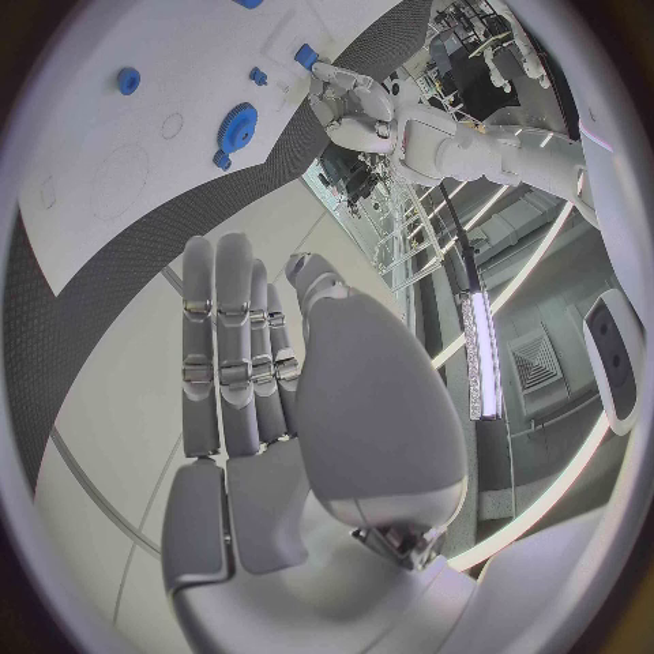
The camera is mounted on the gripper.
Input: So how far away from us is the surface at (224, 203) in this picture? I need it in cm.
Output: Roughly 33.7 cm from the viewpoint.
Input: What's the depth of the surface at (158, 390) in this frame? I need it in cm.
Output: 84.9 cm from the camera.
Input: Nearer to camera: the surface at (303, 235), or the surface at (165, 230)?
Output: I'd say the surface at (165, 230).
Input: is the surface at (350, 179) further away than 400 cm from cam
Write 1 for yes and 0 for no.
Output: 0
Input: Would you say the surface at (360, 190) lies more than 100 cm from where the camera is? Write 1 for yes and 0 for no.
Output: 1
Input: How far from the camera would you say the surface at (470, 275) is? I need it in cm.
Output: I'd say 57.2 cm.
